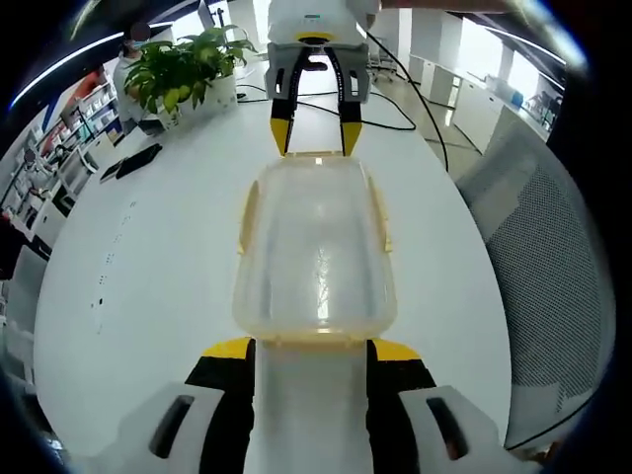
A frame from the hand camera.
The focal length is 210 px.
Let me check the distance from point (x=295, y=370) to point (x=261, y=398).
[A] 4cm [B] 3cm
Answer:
[A]
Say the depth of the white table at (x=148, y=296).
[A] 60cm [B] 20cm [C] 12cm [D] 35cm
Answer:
[B]
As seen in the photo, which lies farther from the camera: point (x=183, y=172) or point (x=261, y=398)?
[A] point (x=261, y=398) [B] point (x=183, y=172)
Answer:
[B]
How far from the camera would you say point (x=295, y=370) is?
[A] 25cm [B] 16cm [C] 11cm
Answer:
[B]
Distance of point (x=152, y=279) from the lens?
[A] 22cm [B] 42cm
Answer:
[A]
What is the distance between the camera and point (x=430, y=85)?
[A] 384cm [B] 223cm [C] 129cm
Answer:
[B]
